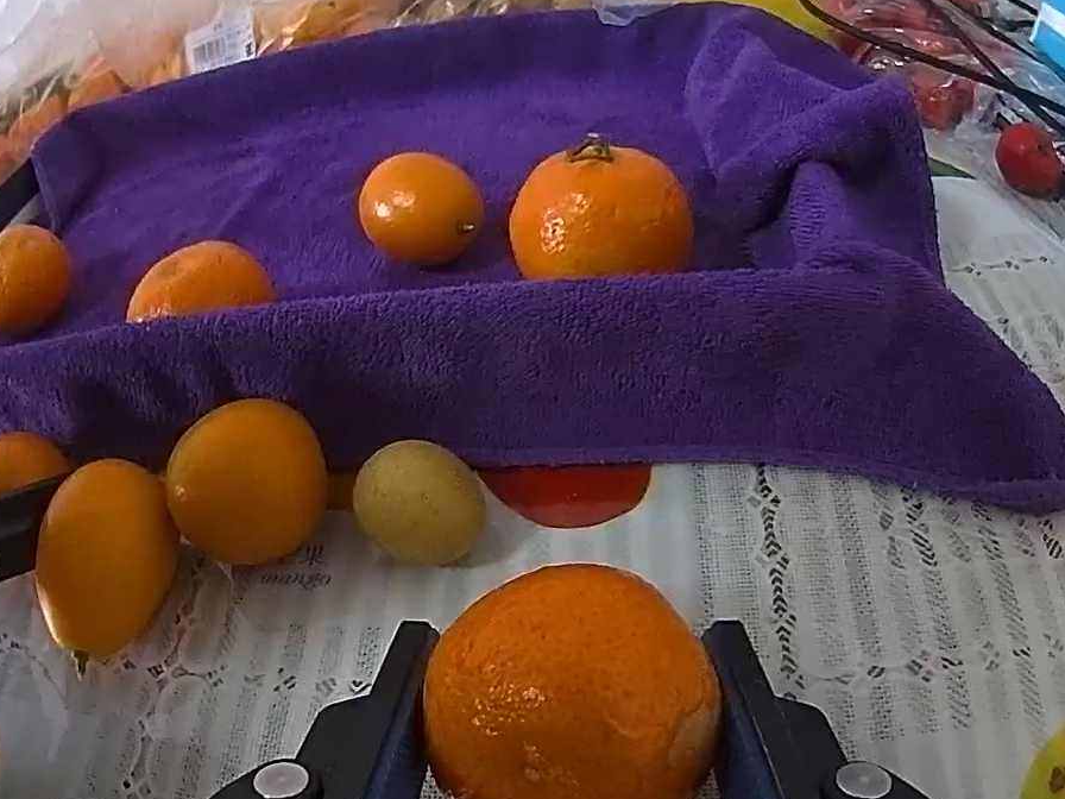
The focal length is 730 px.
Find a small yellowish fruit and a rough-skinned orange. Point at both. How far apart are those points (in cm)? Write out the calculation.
Small yellowish fruit: at (423, 502), depth ≈ 13.4 cm
Rough-skinned orange: at (572, 704), depth ≈ 8.5 cm
Offset across the image ≈ 3.5 cm
Depth offset = 13.4 - 8.5 = 4.9 cm
Straight-line distance = √(offset across the image² + depth offset²) = √(3.5² + 4.9²) = 6.0 cm
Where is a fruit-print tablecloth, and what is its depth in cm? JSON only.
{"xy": [968, 659], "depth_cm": 11.8}
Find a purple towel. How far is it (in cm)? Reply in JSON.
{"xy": [433, 121], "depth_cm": 27.2}
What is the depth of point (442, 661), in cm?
9.5
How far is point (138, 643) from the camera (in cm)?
13.5
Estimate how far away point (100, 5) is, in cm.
26.6
